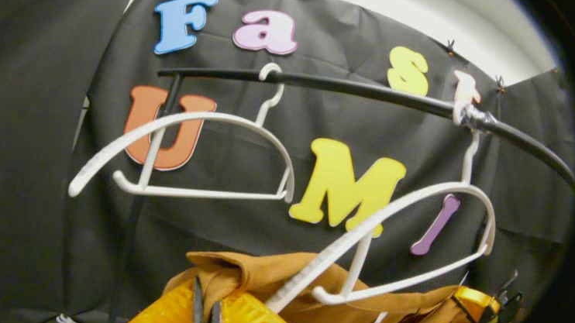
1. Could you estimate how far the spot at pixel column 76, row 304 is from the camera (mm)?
Around 590 mm.
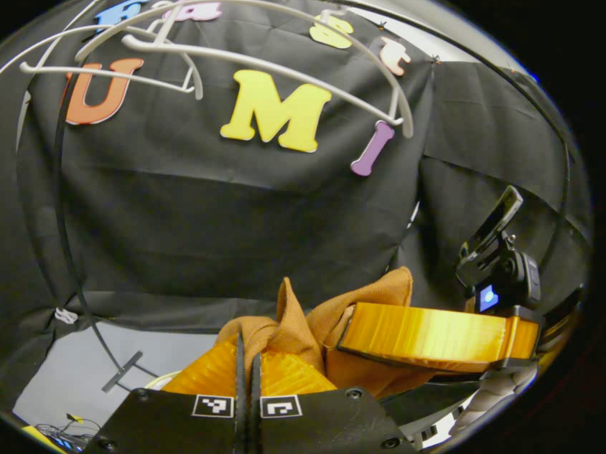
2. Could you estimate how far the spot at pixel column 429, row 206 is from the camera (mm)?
Around 914 mm.
